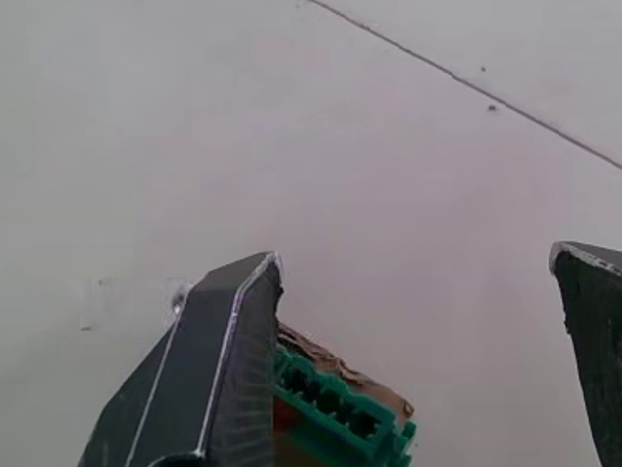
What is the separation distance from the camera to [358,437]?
0.348ft

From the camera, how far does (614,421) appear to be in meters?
0.078

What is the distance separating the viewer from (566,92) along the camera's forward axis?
0.178m

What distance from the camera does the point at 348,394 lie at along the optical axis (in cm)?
11.0

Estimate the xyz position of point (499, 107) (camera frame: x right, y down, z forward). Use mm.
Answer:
(52, -35, 174)

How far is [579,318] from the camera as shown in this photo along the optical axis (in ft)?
0.301

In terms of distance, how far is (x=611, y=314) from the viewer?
0.079 metres

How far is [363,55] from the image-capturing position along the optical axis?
0.613 ft

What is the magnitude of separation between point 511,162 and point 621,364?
94 mm

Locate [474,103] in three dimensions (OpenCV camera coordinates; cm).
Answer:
(4.5, -3.5, 17.5)

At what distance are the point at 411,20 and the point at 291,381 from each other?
129 mm

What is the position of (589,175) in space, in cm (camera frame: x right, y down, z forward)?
(7.1, -1.5, 16.0)

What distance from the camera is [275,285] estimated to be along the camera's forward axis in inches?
3.90

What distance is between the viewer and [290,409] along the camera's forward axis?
0.364 feet

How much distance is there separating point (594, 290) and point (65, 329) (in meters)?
0.098
